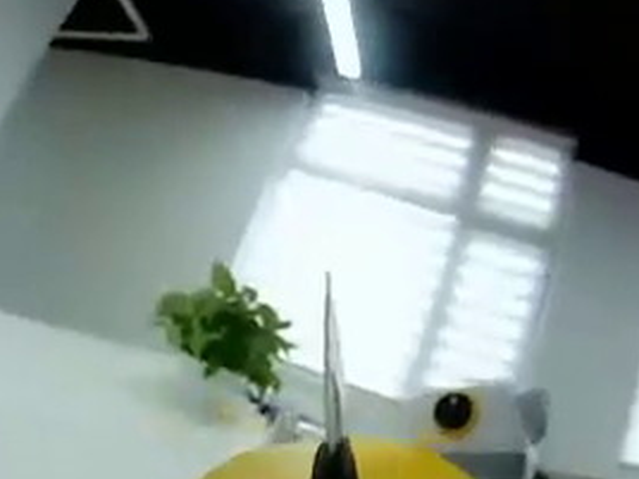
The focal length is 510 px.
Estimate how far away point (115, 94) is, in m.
3.360
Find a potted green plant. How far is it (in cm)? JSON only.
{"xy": [220, 325], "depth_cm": 117.6}
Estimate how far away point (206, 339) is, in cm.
113.2
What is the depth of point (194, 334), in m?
1.167
